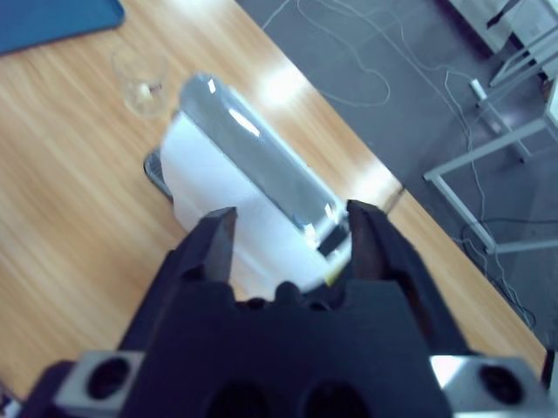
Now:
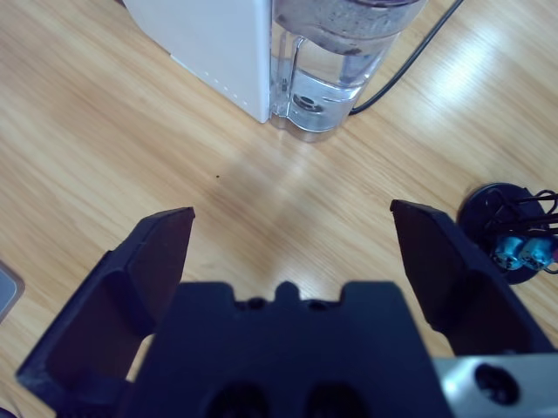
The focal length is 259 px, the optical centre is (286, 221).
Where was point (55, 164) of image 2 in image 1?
[84, 318]
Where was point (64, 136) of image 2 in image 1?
[97, 295]
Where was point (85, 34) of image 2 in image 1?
[128, 211]
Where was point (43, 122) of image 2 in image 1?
[79, 280]
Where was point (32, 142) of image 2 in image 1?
[66, 297]
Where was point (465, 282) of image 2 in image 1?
on the gripper
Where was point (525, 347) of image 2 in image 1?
on the gripper
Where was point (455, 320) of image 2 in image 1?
on the gripper
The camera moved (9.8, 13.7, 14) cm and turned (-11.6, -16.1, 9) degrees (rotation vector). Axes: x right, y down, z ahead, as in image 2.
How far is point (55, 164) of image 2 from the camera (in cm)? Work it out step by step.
Match in image 1: (84, 318)
Lens distortion: small
With the camera's turn undone = (84, 318) rotated by (11.6, 16.1, -9) degrees = (199, 272)
Disparity in x = 199 - 55 = 144 px
Pixels from centre = 199 - 286 = -87 px
Depth = (focal length * move right - pixels from centre * move ahead) / disparity = (259 * 9.8 - (-87) * 14) / 144 = (2538.2 - (-1218)) / 144 = 3756.2 / 144 = 26.1 cm
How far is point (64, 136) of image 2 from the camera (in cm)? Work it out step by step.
Match in image 1: (97, 295)
Lens distortion: small
With the camera's turn undone = (97, 295) rotated by (11.6, 16.1, -9) degrees = (204, 253)
Disparity in x = 204 - 64 = 140 px
Pixels from centre = 204 - 286 = -82 px
Depth = (focal length * move right - pixels from centre * move ahead) / disparity = (259 * 9.8 - (-82) * 14) / 140 = (2538.2 - (-1148)) / 140 = 3686.2 / 140 = 26.3 cm
